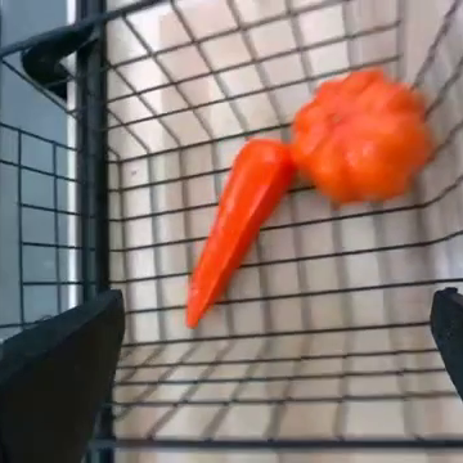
Tap the ribbed orange pumpkin-shaped pepper at column 364, row 133 on its left side, camera view. Does the ribbed orange pumpkin-shaped pepper at column 364, row 133 end up farther or closer, relative to the long orange carrot at column 238, row 221? farther
In a swap of the ribbed orange pumpkin-shaped pepper at column 364, row 133 and the long orange carrot at column 238, row 221, is the ribbed orange pumpkin-shaped pepper at column 364, row 133's trip across the image toward the left or right? left
